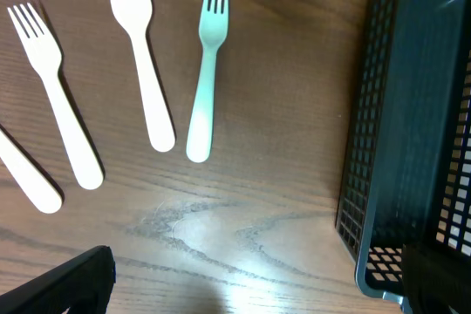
the fork at (x=40, y=44) vertical displacement from TCP boresight, wrist camera (cm; positive means up) = 5.3
the fork at (x=40, y=44) lateral offset from jaws (cm; positive means right) = -19.5
finger-to-black basket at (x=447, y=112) gap (cm) = 28.4
forward reach from the gripper tips to the fork at (x=40, y=44) (cm) = 18.8
